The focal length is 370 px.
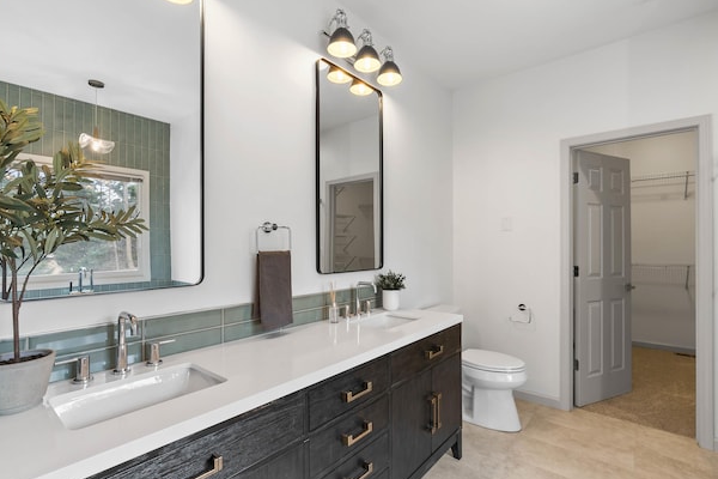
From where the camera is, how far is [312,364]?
4.28 ft

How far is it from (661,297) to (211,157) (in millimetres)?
5128

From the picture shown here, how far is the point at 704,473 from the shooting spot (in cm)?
206

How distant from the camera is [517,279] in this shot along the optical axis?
309 cm

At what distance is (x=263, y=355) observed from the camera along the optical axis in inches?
55.9

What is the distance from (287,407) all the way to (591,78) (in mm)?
3065

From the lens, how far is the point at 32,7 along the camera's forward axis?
115 cm

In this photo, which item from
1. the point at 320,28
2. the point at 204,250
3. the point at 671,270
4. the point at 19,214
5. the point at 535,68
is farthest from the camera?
the point at 671,270

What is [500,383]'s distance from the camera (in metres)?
2.49

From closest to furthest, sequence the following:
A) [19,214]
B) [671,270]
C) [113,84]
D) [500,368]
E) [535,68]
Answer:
[19,214]
[113,84]
[500,368]
[535,68]
[671,270]

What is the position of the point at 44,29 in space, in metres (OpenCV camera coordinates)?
(-0.99, -0.66, 1.17)

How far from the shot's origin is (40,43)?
1.16 meters

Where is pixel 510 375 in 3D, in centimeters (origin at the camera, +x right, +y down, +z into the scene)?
(101, 91, 249)

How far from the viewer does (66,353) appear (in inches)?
45.4

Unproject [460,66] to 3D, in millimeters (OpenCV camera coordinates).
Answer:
(805, -1375, 2984)

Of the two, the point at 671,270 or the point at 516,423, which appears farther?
the point at 671,270

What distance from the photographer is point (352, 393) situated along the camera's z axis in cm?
141

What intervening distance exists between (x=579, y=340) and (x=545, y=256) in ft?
2.31

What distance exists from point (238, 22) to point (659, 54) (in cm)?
270

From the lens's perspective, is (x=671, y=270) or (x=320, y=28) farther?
(x=671, y=270)

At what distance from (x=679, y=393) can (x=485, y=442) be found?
78.5 inches

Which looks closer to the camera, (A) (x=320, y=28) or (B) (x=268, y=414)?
(B) (x=268, y=414)

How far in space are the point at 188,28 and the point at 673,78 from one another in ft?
9.57
